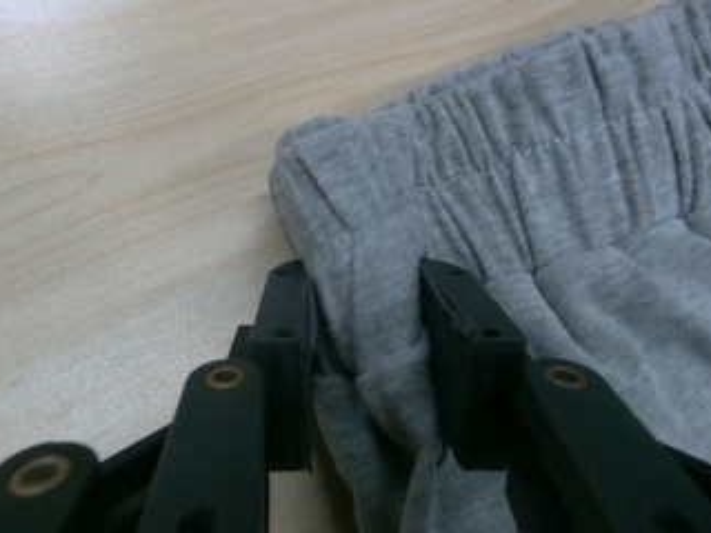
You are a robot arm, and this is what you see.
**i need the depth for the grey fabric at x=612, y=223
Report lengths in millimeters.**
around 142 millimeters

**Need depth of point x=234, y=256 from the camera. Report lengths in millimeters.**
around 120 millimeters

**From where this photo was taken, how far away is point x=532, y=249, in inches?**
around 5.1 inches

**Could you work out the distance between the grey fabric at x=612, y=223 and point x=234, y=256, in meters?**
around 0.107 meters

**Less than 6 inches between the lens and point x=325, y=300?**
yes

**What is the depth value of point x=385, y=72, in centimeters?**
around 15.2 centimeters

